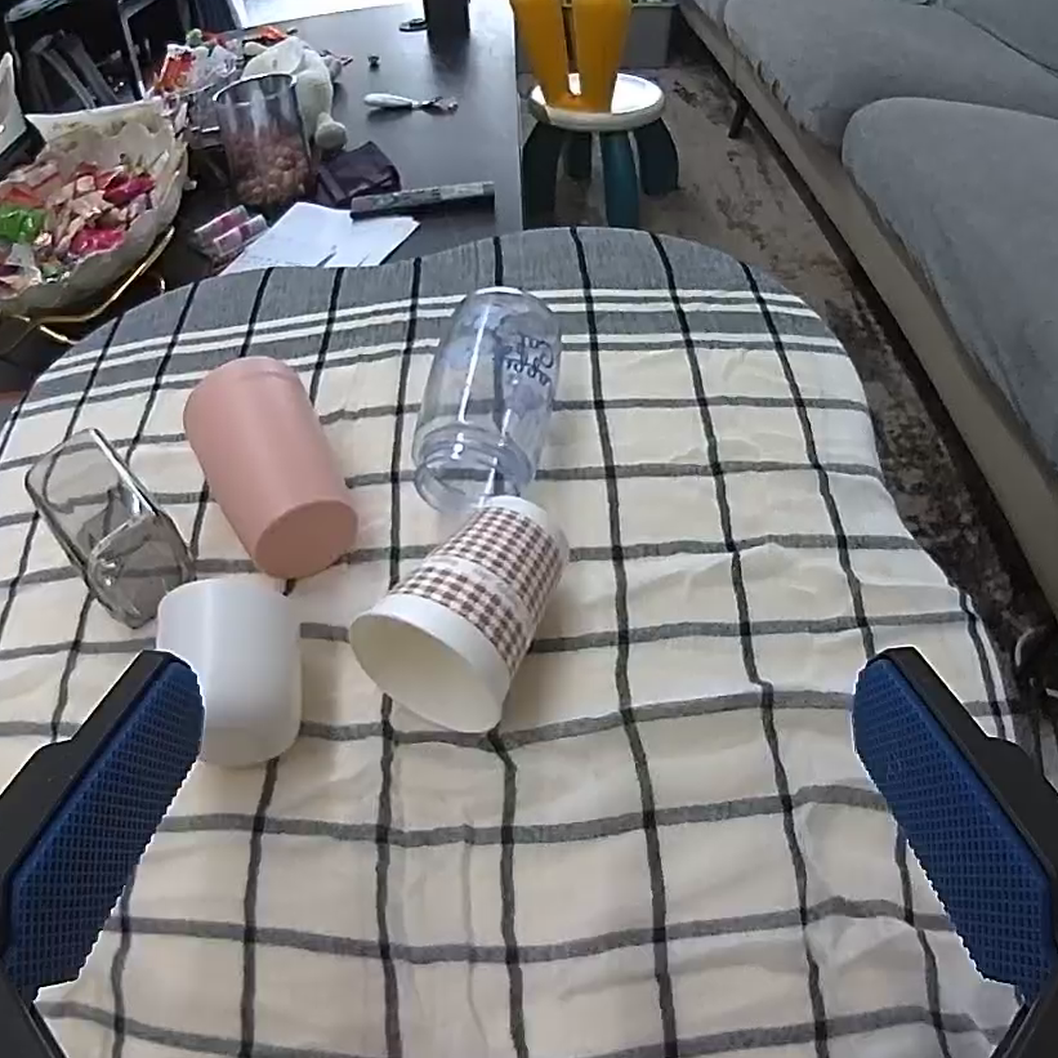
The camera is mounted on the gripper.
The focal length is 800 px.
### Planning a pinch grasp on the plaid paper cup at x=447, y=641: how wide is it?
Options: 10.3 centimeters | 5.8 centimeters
5.8 centimeters

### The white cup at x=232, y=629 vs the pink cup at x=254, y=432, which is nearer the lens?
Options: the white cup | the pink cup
the white cup

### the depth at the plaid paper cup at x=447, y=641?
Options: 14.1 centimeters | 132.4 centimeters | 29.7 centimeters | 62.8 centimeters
29.7 centimeters

